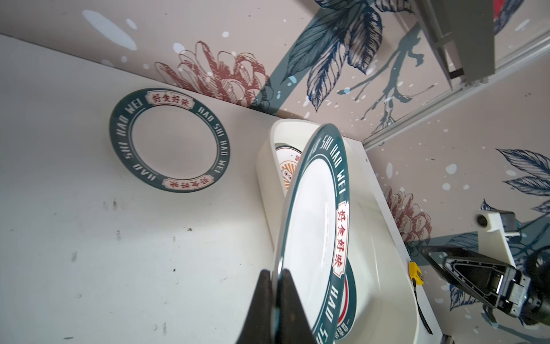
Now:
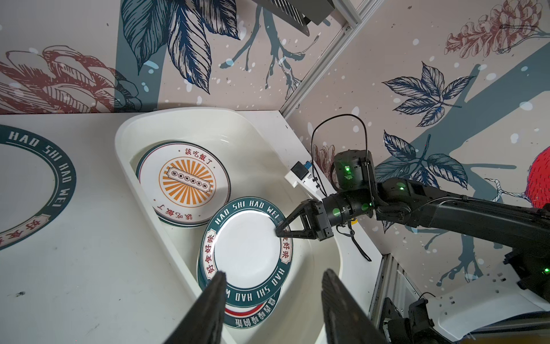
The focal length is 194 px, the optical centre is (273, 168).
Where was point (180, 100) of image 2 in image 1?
[294, 111]
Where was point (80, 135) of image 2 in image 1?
[230, 120]
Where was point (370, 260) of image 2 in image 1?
[431, 333]
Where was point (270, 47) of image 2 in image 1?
[386, 85]
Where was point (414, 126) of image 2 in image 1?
[528, 208]
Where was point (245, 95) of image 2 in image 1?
[342, 120]
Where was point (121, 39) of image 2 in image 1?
[286, 56]
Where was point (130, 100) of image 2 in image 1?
[263, 102]
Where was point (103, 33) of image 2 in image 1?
[278, 50]
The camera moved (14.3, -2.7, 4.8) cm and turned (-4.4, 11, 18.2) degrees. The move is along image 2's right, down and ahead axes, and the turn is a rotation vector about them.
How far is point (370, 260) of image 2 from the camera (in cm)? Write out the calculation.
Same point in image 1: (431, 333)
Lens distortion: small, but non-square pixels can throw off triangulation
Depth by eye ≈ 66.8 cm
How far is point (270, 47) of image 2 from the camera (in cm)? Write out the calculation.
Same point in image 1: (386, 85)
Lens distortion: small, but non-square pixels can throw off triangulation
Depth by eye ≈ 57.5 cm
